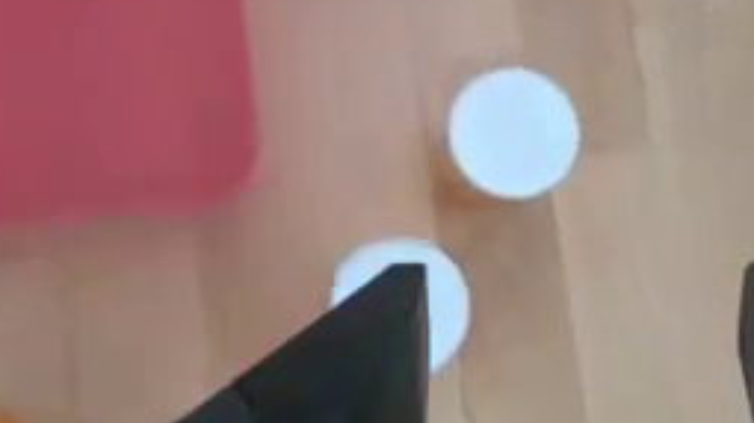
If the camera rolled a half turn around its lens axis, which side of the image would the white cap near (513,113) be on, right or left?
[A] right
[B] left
B
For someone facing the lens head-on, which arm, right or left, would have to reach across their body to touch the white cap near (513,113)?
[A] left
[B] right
B
